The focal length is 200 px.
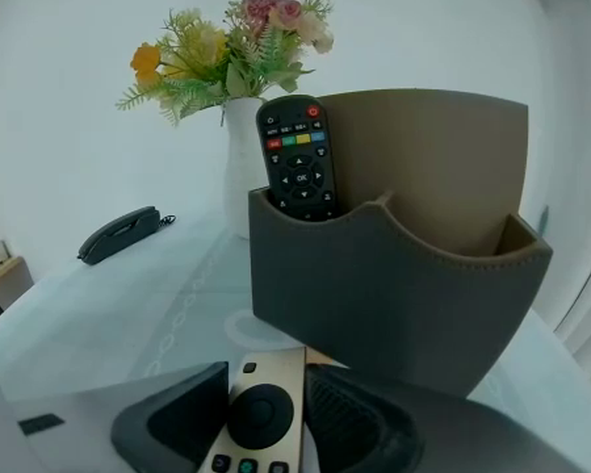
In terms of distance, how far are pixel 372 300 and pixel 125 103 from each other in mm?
293

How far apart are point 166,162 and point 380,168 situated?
528 millimetres

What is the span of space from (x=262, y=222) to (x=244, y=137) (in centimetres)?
18.4

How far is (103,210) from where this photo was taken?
1.563 ft

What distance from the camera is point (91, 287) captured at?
20.0cm

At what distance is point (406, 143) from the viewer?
0.109 metres

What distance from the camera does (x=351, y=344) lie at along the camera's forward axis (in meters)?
0.108

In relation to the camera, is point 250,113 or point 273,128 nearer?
point 273,128

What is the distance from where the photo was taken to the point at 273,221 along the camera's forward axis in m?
0.122

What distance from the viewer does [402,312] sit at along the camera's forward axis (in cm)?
8.8

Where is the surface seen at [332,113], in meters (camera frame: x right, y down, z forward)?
(0.027, -0.085, 0.129)

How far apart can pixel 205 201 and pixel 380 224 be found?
494 mm

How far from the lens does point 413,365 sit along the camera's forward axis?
0.087 m

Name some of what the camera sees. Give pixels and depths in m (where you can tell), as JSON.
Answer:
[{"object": "black remote control", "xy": [294, 163], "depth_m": 0.127}, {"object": "dark two-compartment holder", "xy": [401, 289], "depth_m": 0.087}, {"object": "glass desk", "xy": [112, 302]}, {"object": "pale gold remote control", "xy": [254, 447]}]

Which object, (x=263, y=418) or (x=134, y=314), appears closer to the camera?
(x=263, y=418)

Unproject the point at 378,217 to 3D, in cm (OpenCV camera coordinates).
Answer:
(3.7, -0.9, 8.8)

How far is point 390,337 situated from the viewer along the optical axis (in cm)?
9.3

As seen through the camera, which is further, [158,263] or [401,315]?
[158,263]
